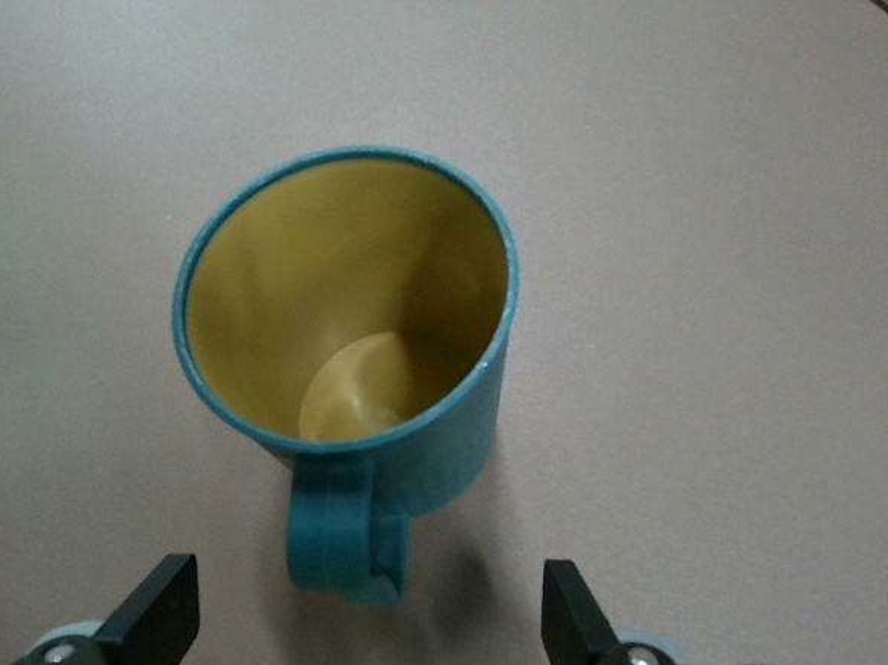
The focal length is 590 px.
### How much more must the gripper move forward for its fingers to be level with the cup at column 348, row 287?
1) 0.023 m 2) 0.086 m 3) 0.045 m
3) 0.045 m

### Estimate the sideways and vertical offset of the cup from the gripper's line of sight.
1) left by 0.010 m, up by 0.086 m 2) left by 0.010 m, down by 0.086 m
1) left by 0.010 m, up by 0.086 m

